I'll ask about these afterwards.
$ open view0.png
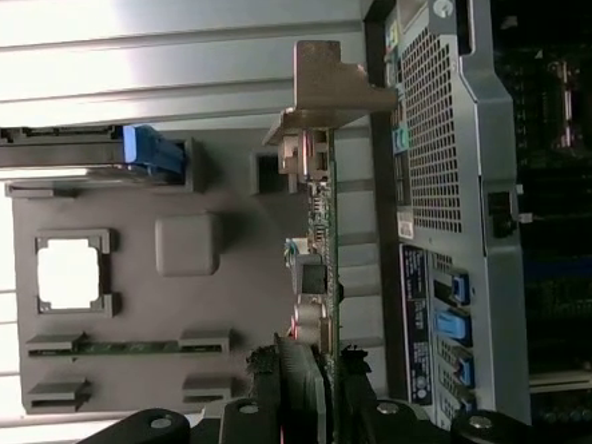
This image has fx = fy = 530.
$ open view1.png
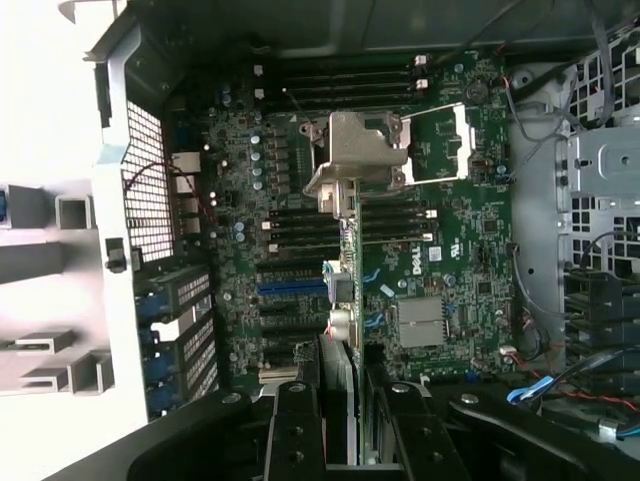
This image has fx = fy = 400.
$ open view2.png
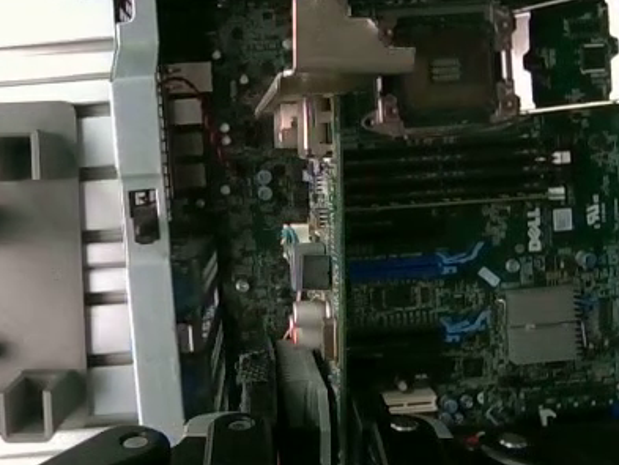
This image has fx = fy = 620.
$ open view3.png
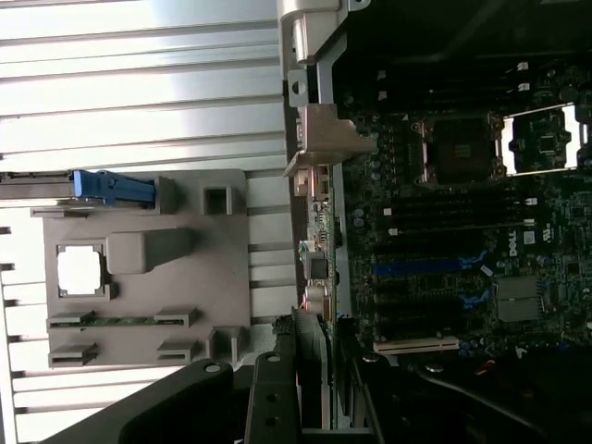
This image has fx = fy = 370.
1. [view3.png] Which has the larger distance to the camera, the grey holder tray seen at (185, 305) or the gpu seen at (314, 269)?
The grey holder tray is further away.
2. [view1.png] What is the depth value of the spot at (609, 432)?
Maybe 305 millimeters.
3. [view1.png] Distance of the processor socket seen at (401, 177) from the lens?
Its depth is about 358 millimeters.
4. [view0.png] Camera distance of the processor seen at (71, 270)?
Maybe 370 millimeters.
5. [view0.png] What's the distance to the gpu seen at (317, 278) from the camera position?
Depth: 154 millimeters.
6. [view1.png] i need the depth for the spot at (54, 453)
Depth: 395 millimeters.
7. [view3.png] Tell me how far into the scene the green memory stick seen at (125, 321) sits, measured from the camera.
375 millimeters.
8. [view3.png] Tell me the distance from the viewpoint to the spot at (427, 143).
That's 372 millimeters.
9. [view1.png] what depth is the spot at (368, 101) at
Its depth is about 359 millimeters.
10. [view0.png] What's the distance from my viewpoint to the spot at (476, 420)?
The spot at (476, 420) sits about 104 millimeters away.
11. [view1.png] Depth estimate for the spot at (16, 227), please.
About 344 millimeters.
